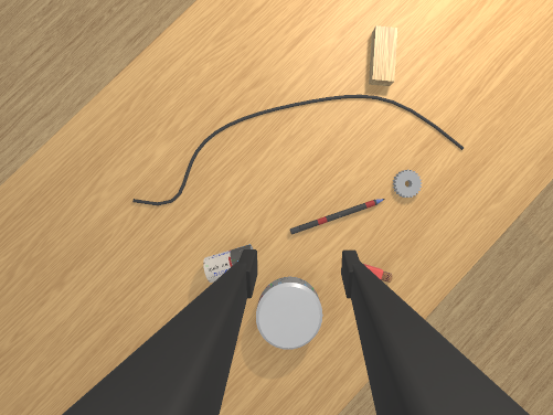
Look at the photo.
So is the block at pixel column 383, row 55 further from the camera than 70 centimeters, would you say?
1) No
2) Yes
1)
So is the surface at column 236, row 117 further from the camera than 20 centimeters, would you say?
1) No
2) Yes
2)
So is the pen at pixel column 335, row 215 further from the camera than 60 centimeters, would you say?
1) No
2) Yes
1)
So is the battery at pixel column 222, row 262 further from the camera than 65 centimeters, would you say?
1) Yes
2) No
2)
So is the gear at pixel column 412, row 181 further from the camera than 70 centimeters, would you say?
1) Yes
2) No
2)
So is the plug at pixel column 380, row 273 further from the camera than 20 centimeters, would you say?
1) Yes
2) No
1)
